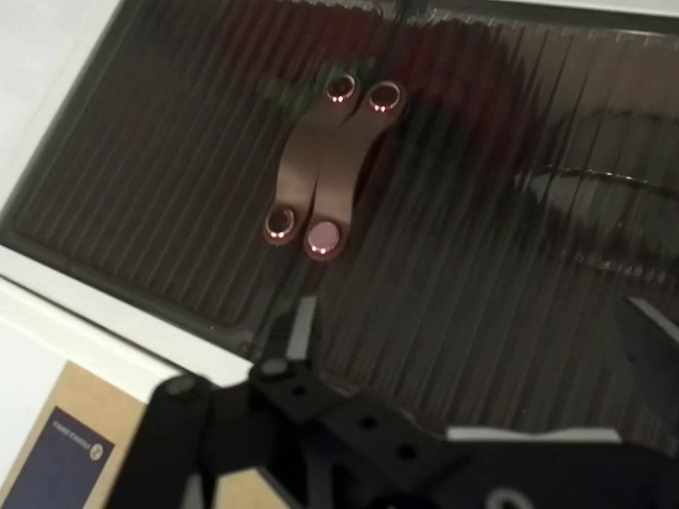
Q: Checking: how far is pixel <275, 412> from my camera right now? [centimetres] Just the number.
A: 10.8
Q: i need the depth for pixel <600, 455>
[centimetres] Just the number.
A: 9.1
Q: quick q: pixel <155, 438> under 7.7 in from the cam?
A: Yes
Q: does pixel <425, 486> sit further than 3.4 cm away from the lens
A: Yes
